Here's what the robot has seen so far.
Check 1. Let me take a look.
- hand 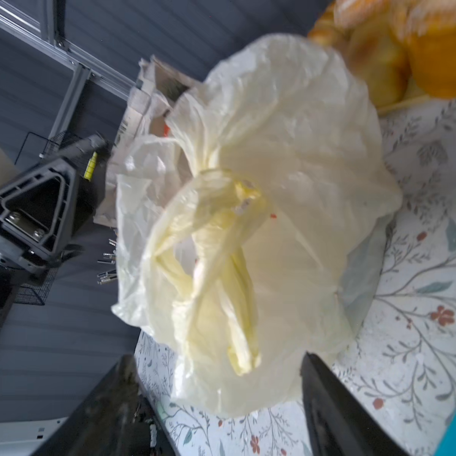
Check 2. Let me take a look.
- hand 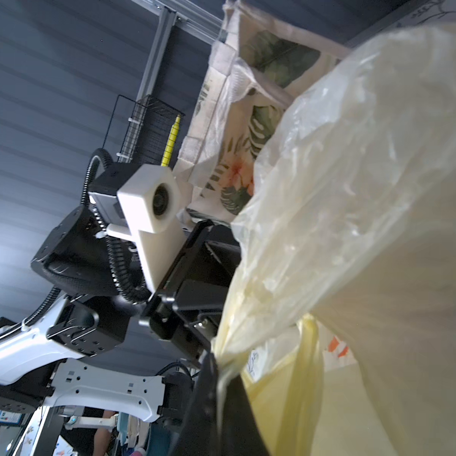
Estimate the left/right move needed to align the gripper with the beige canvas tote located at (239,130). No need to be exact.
Right by 2 centimetres.
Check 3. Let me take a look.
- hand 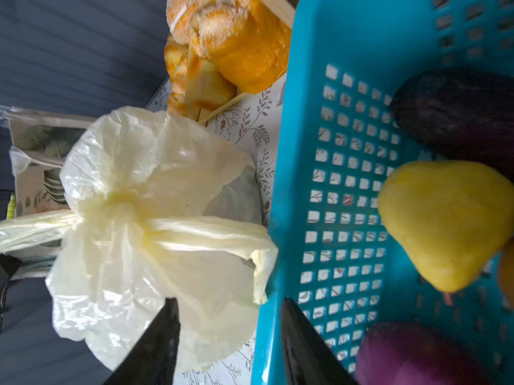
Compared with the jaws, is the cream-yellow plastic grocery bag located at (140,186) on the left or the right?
Left.
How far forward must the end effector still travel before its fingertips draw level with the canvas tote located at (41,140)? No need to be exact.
About 25 centimetres.
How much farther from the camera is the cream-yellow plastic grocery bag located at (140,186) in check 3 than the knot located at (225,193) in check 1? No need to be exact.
3 centimetres.
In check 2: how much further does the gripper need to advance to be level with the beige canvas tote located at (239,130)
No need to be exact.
About 18 centimetres.
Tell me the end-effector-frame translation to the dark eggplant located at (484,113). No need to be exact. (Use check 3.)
Right by 12 centimetres, up by 7 centimetres, forward by 4 centimetres.
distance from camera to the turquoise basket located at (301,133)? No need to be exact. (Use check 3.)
About 11 centimetres.
